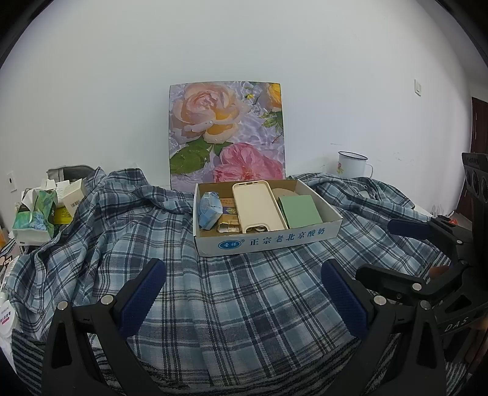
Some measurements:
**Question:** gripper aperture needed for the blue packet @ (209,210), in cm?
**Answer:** Roughly 4.2 centimetres.

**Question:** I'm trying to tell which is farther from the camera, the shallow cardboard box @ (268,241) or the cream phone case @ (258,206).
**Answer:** The cream phone case.

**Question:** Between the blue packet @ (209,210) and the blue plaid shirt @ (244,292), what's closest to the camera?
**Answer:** The blue plaid shirt.

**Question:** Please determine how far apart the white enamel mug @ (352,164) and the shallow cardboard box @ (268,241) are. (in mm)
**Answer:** Roughly 421 millimetres.

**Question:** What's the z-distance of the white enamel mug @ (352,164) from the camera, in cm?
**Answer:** Roughly 50.0 centimetres.

